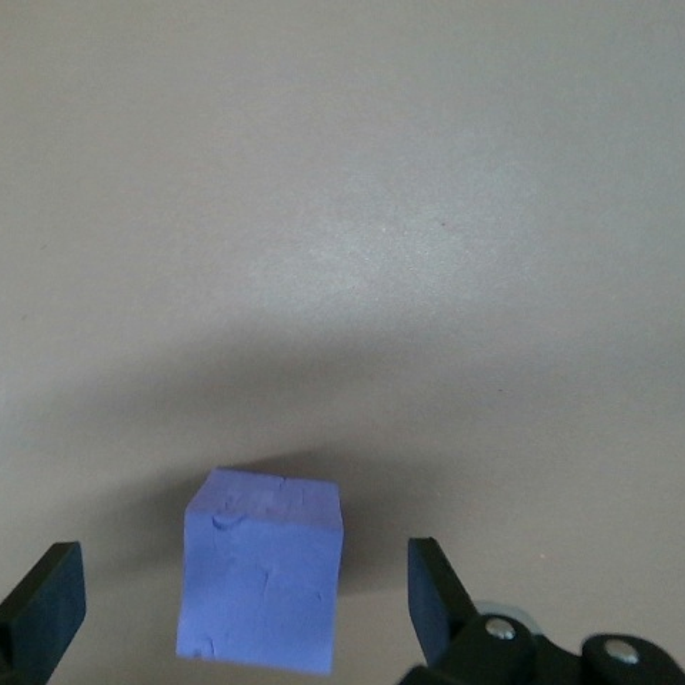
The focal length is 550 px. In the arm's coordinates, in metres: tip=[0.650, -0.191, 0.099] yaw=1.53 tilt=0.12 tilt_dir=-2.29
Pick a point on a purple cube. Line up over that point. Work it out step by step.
Purple cube: at (263, 590)
Going straight down, the gripper lands at: (279, 457)
Offset right in the picture ≈ -0.002 m
Offset up in the picture ≈ -0.042 m
Picture right, in the arm's axes = (cos(yaw), sin(yaw)) = (cos(1.53), sin(1.53)) = (0.041, 0.999)
Picture up, in the arm's axes = (-sin(yaw), cos(yaw)) = (-0.999, 0.041)
Move = offset right × picture right + offset up × picture up = -0.002 × (0.041, 0.999) + (-0.042) × (-0.999, 0.041) = (0.042, -0.004) m
Target = tip + move = (0.650, -0.191) + (0.042, -0.004) = (0.692, -0.195) m
Length of the move = √(0.042² + (-0.004)²) = 0.042 m
Lined up before the move (within 0.02 m)? 0.042 ≥ 0.02, so no
